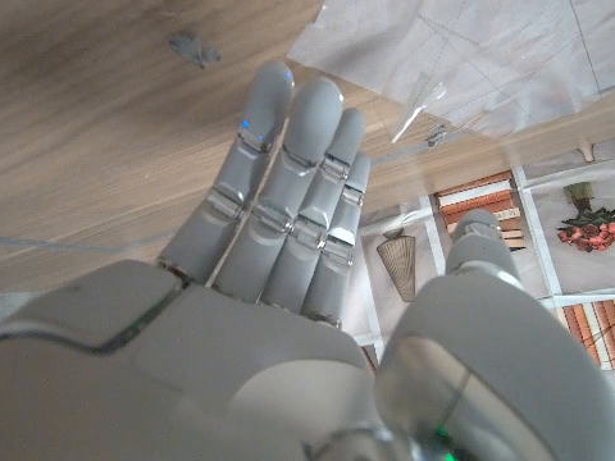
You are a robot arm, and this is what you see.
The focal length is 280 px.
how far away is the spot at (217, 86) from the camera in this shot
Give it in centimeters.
15.7 centimeters
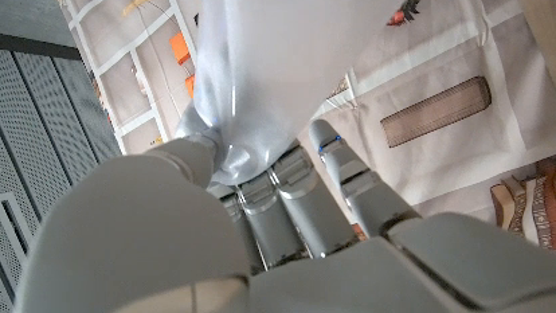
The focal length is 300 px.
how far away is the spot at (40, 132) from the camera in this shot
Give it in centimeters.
127.7 centimeters
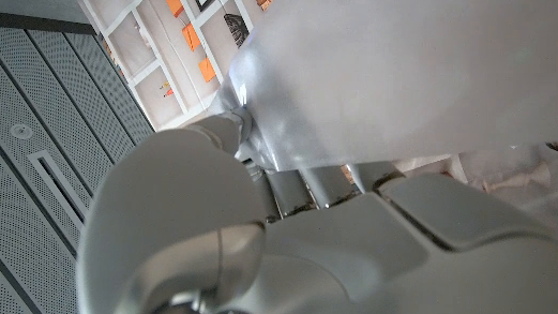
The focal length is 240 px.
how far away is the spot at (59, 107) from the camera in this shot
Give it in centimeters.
116.6 centimeters
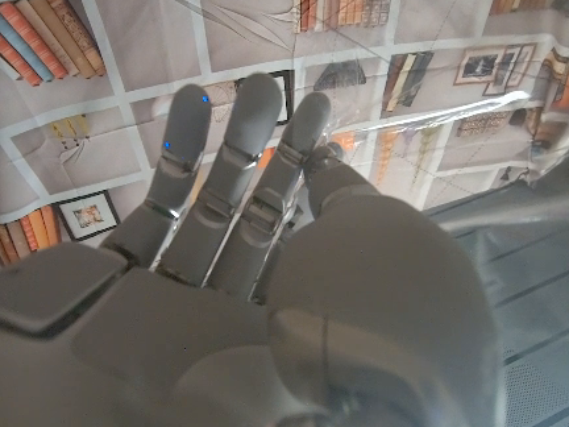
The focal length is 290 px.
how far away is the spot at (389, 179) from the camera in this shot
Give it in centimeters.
81.2 centimeters
